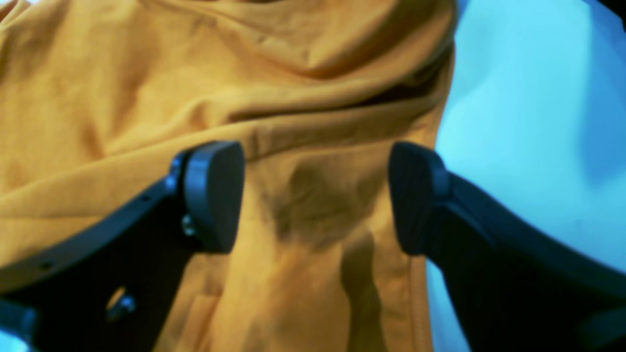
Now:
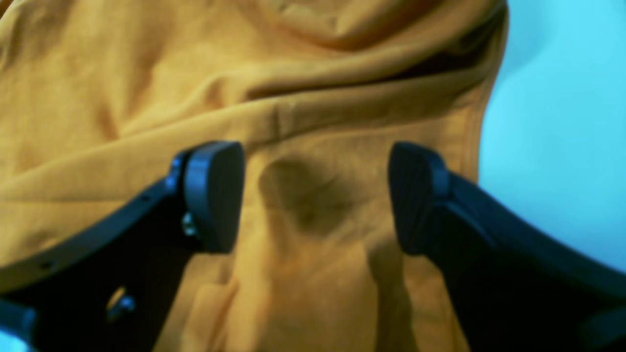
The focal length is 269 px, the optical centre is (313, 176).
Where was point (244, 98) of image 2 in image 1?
[226, 120]
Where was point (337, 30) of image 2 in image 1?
[309, 62]
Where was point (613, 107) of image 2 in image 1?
[541, 130]
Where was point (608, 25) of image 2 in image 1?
[537, 61]
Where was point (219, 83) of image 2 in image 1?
[202, 106]
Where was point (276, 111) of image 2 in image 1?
[255, 133]
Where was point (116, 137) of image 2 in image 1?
[102, 155]
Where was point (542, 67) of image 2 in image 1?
[483, 96]
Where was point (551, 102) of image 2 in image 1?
[491, 126]
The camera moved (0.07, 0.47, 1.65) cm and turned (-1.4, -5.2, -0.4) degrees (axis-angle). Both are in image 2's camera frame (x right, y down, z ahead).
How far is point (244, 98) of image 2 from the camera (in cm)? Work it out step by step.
Same point in image 1: (226, 120)
Lens distortion: small
With the camera's turn undone = (226, 120) rotated by (1.4, 5.2, 0.4) degrees = (252, 114)
Disparity in y = 114 - 98 = 16 px
Pixels from centre = 114 - 176 = -62 px
Depth = (focal length × move down - pixels from centre × move ahead) / disparity = (269 × 0.47 - (-62) × 1.65) / 16 = (126.43 - (-102.3)) / 16 = 228.73 / 16 = 14.3 cm
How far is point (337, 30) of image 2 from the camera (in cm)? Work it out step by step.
Same point in image 1: (309, 62)
Lens distortion: small
With the camera's turn undone = (309, 62) rotated by (1.4, 5.2, 0.4) degrees = (334, 54)
Disparity in y = 54 - 30 = 24 px
Pixels from centre = 54 - 176 = -122 px
Depth = (focal length × move down - pixels from centre × move ahead) / disparity = (269 × 0.47 - (-122) × 1.65) / 24 = (126.43 - (-201.3)) / 24 = 327.73 / 24 = 13.7 cm
